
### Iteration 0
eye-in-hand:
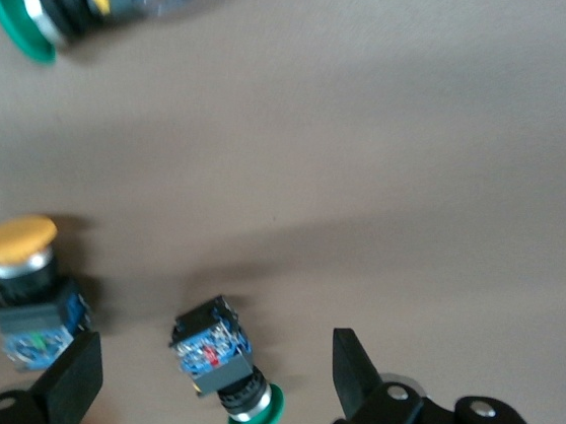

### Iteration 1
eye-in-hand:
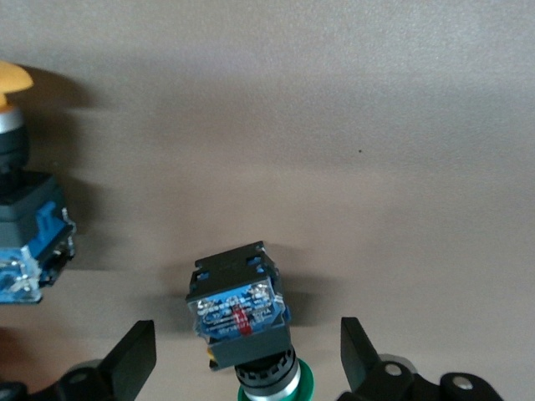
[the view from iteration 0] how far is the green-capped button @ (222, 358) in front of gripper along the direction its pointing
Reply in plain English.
Approximately 51 millimetres.

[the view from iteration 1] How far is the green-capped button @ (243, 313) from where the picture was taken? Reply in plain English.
Roughly 127 millimetres.

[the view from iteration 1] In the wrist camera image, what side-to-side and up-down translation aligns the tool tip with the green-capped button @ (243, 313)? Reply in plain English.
It needs 0 millimetres left and 23 millimetres up.

